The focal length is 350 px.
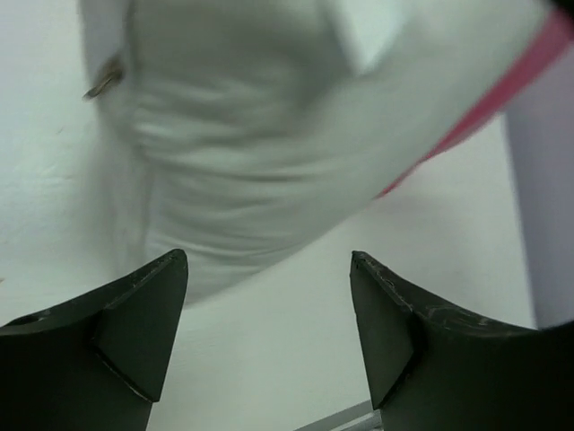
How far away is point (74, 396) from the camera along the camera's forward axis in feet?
0.23

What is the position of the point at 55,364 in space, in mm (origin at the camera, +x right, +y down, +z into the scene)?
(-42, 27, 65)

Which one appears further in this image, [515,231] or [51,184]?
[515,231]

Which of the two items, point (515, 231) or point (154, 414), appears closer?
point (154, 414)

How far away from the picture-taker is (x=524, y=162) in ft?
2.40

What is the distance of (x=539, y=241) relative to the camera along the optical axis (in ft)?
2.42

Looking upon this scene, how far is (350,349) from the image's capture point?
0.45 m

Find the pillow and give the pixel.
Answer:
[260,153]

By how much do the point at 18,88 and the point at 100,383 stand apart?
1.067 ft

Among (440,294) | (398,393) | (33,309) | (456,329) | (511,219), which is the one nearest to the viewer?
(456,329)

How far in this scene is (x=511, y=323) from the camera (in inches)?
25.25

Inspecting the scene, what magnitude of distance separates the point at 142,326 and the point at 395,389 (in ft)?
0.24

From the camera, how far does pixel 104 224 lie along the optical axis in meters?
0.33

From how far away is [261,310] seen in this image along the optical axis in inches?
15.55

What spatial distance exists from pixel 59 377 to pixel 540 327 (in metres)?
0.92

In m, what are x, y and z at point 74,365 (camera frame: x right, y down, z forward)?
(-0.042, 0.030, 0.071)

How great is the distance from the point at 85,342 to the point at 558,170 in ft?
2.92

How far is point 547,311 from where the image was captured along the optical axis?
730 mm
